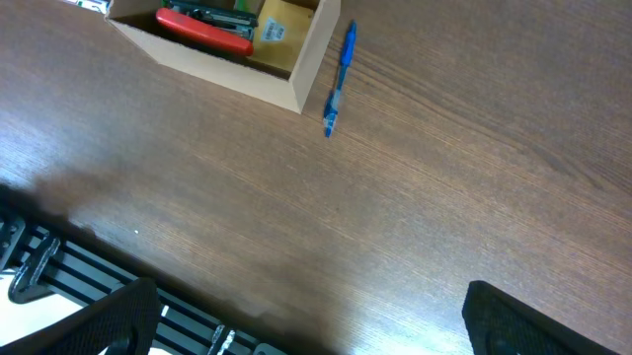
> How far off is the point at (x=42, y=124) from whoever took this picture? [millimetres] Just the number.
400
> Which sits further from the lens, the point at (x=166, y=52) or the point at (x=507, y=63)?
point at (x=507, y=63)
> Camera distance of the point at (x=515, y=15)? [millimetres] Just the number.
385
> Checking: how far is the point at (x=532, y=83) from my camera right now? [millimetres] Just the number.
378
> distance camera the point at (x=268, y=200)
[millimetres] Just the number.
381
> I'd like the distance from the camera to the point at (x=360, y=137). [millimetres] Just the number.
382
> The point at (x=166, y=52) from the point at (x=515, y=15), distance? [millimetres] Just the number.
408
